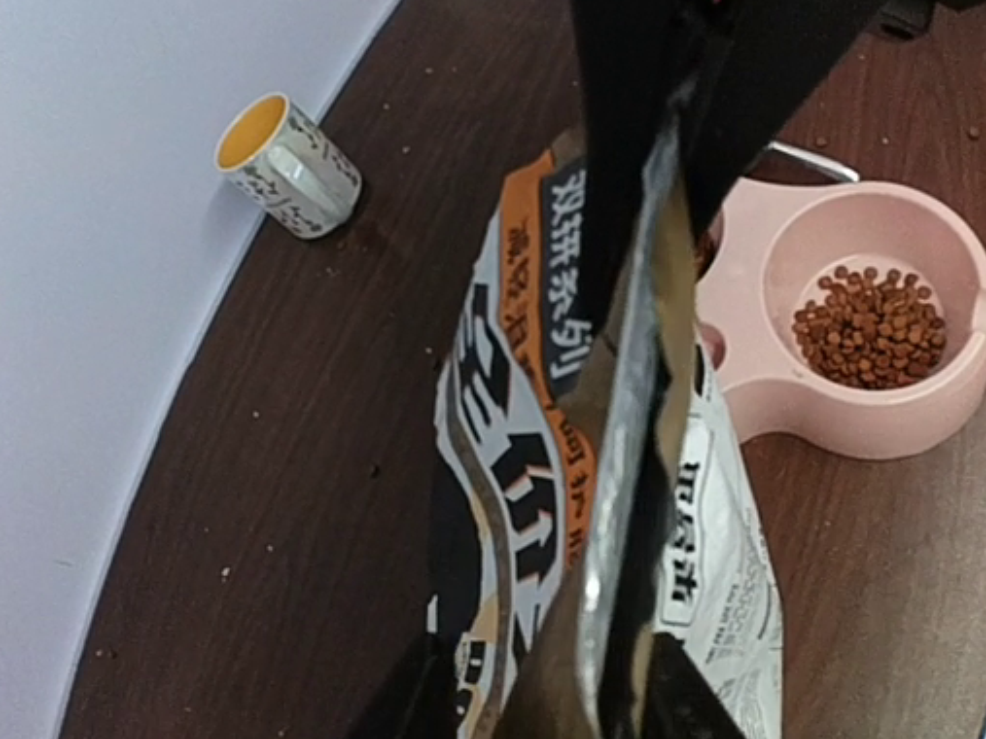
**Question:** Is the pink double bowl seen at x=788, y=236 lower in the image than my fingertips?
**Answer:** no

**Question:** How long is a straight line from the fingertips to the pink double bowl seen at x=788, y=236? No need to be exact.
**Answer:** 315 mm

